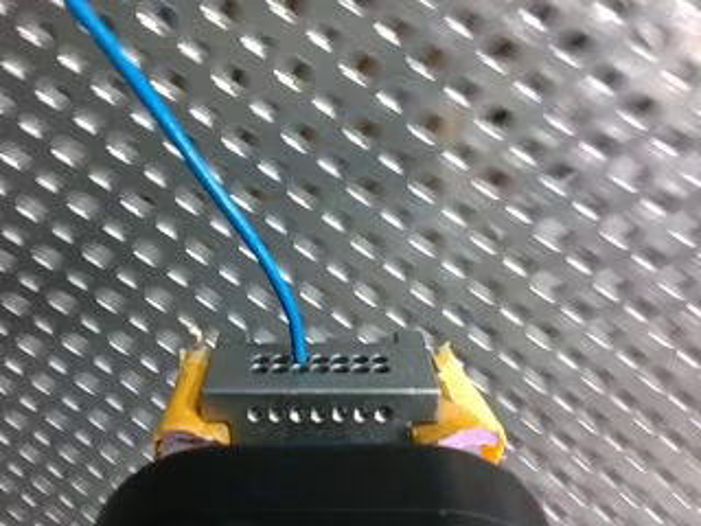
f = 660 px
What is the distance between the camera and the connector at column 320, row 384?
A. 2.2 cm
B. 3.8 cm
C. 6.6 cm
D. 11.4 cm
D
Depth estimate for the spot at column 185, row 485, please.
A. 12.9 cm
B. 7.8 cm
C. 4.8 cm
B
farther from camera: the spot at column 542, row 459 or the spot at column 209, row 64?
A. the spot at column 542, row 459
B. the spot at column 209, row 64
A
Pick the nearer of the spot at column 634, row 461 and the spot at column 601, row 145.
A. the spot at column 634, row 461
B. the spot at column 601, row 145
B
